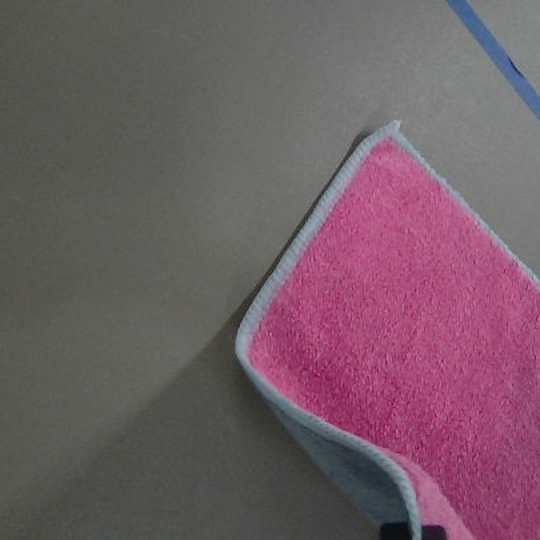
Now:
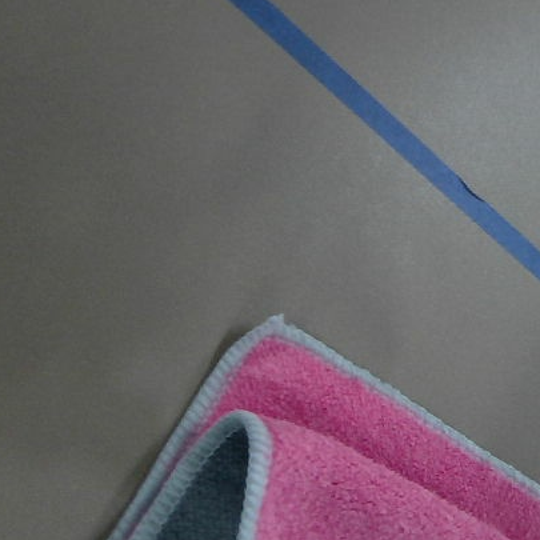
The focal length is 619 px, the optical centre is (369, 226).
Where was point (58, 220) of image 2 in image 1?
[256, 35]
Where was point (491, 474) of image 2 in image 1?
[519, 269]
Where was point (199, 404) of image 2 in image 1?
[339, 179]
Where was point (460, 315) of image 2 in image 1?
[504, 156]
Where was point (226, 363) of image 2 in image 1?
[360, 150]
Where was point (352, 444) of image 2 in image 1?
[432, 227]
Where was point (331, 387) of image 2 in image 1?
[423, 183]
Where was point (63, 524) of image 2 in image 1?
[254, 242]
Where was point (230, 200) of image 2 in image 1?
[361, 43]
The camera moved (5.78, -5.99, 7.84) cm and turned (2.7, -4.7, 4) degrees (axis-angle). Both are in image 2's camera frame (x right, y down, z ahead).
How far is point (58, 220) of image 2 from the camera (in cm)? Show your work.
In image 1: (256, 35)
Lens distortion: small
Without the rotation = (256, 35) rotated by (-2.7, 4.7, -4) degrees = (297, 75)
Shift in x = 297 - 58 = 239 px
Pixels from centre = 297 - 369 = -72 px
Depth = (focal length × move right - pixels from centre × move ahead) / shift = (619 × 5.78 - (-72) × 7.84) / 239 = (3577.82 - (-564.48)) / 239 = 4142.3 / 239 = 17.3 cm
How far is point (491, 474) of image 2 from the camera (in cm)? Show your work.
In image 1: (519, 269)
Lens distortion: small
Without the rotation = (519, 269) rotated by (-2.7, 4.7, -4) degrees = (578, 287)
Shift in y = 287 - 474 = -187 px
Pixels from centre = 287 - 226 = 61 px
Depth = (focal length × move down - pixels from centre × move ahead) / shift = (619 × (-5.99) - 61 × 7.84) / (-187) = (-3707.81 - 478.24) / (-187) = -4186.05 / (-187) = 22.4 cm
